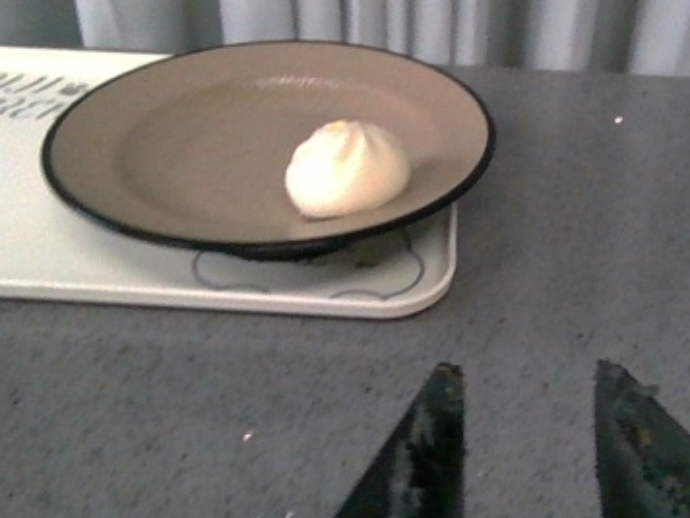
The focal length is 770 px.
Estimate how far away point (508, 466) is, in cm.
28.7
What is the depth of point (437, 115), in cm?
44.3
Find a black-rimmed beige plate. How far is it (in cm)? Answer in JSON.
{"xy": [175, 152], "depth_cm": 42.6}
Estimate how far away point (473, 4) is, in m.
0.60
